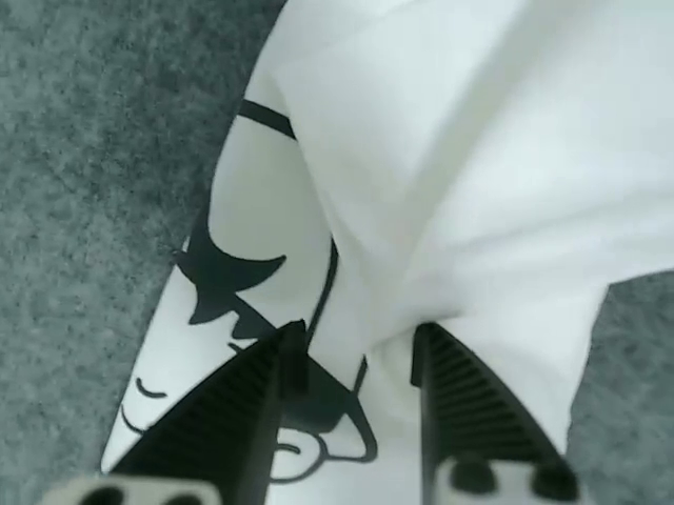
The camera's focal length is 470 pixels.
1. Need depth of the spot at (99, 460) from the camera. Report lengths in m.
roughly 0.174 meters
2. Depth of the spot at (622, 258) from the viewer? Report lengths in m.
roughly 0.130 meters
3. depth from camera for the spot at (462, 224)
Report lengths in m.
roughly 0.130 meters
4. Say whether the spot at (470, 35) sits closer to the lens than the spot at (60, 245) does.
yes
